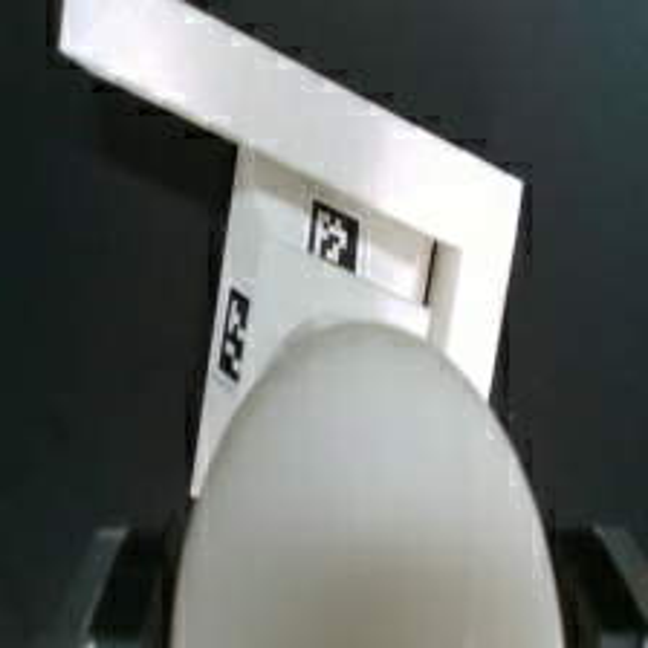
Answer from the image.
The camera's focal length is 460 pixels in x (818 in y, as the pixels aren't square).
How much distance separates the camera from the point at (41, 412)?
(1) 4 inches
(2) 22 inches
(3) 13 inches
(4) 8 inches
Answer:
(4) 8 inches
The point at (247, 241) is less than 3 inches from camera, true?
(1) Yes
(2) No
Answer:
(2) No
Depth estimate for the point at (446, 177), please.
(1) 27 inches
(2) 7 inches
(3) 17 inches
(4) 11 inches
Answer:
(2) 7 inches
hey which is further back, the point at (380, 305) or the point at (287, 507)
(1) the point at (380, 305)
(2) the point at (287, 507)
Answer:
(1) the point at (380, 305)
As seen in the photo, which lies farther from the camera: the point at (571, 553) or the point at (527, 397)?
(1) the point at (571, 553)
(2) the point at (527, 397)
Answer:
(2) the point at (527, 397)
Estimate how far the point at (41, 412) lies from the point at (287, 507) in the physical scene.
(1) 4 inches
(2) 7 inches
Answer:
(2) 7 inches
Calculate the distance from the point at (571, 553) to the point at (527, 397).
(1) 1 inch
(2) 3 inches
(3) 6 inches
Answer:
(3) 6 inches
